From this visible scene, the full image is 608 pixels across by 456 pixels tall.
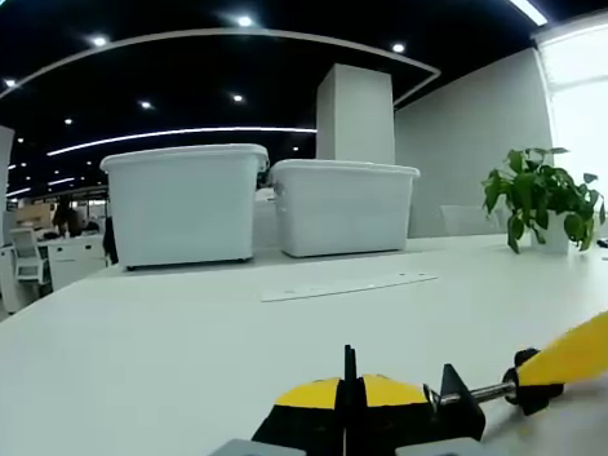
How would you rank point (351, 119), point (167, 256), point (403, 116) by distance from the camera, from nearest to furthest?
point (167, 256)
point (351, 119)
point (403, 116)

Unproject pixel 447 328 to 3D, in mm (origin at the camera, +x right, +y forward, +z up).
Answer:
(135, 222, -97)

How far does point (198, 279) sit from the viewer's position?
48.2cm

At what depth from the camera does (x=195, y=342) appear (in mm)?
225

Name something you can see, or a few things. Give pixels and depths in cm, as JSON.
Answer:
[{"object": "white desk", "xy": [189, 344], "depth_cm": 22.1}, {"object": "potted plant", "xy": [544, 195], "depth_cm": 50.4}, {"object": "thin white strip", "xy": [349, 284], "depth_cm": 41.0}, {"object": "black knob", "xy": [527, 390], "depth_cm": 7.7}, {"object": "black clamp fixture", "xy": [457, 398], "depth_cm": 7.9}]

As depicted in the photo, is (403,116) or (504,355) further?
(403,116)

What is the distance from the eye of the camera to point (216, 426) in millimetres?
116

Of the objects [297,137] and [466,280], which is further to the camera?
[297,137]

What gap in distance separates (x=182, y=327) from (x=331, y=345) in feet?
0.53

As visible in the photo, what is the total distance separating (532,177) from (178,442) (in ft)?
2.71

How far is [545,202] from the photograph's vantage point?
0.50 meters

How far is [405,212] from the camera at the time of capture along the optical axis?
0.73 m

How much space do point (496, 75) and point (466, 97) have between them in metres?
0.54

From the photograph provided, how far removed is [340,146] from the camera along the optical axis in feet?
9.15

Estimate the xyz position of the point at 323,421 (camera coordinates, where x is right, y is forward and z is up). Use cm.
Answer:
(0.4, 7.1, -6.1)

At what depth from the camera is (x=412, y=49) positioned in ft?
8.33

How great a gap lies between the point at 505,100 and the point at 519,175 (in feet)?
7.87

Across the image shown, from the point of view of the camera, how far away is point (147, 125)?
412.6 centimetres
